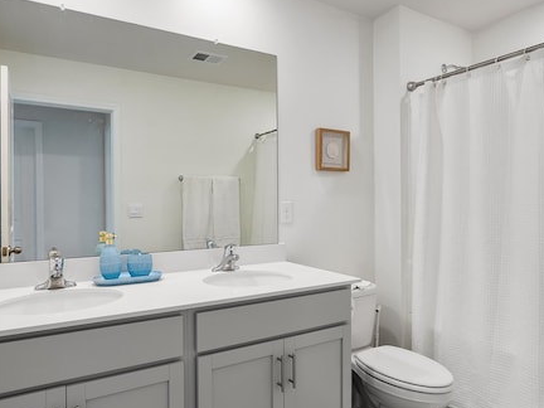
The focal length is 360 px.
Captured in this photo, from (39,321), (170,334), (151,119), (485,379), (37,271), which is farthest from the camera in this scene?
(485,379)

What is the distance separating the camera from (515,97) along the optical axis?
2001 millimetres

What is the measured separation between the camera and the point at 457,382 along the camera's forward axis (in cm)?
215

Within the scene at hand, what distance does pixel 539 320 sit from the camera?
6.09 feet

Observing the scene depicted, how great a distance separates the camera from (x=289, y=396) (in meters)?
1.43

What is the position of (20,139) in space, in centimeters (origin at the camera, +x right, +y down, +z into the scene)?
(-104, -27, 140)

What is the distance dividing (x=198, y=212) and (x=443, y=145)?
151 cm

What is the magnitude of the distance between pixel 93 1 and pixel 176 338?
1489 mm

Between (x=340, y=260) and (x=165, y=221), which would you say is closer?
(x=165, y=221)

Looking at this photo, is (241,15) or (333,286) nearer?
(333,286)

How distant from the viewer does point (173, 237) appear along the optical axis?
1754 mm

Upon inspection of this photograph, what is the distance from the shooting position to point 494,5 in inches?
96.6

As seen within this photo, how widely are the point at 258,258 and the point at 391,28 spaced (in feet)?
5.63

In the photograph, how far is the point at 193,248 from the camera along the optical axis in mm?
1812

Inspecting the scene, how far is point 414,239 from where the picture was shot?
231 centimetres

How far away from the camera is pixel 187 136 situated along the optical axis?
5.95 ft

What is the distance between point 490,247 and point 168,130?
181 centimetres

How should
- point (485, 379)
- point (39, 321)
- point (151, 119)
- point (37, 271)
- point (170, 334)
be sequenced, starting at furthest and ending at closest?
1. point (485, 379)
2. point (151, 119)
3. point (37, 271)
4. point (170, 334)
5. point (39, 321)

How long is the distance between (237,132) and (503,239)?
1511mm

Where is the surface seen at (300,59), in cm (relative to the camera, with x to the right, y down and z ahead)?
(16, -86, 219)

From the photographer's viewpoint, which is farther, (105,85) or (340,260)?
(340,260)

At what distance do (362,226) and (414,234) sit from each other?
1.07 ft

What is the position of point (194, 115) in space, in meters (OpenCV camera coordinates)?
(-0.41, -0.46, 1.84)
